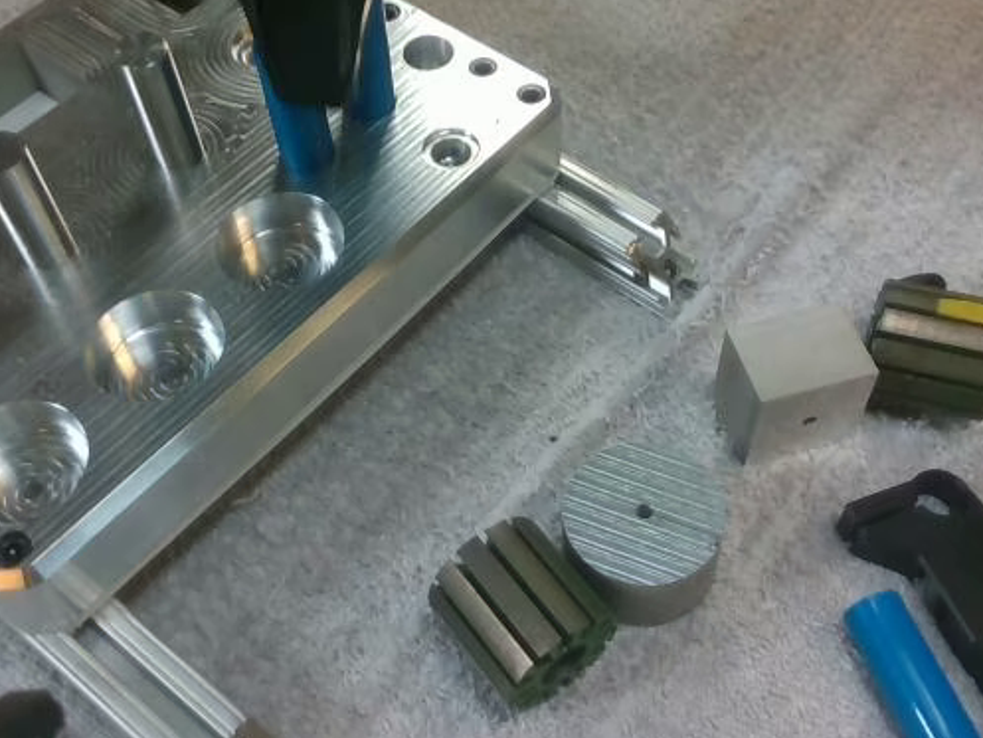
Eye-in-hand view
> To pass between the blue cylinder at pixel [914, 687] and the round grey disc without going around either, which side of the round grey disc should the fingers skim past, right or left?
right
> If a robot asked for the rightmost of the blue cylinder at pixel [914, 687] and the round grey disc picked the blue cylinder at pixel [914, 687], did it make a mistake?
no
> Does the small grey block at pixel [796, 380] fall inside the right half of the frame?
yes
> If the small grey block at pixel [796, 380] swapped spots with whatever lies at the centre of the frame, would the centre item head right or left?
right
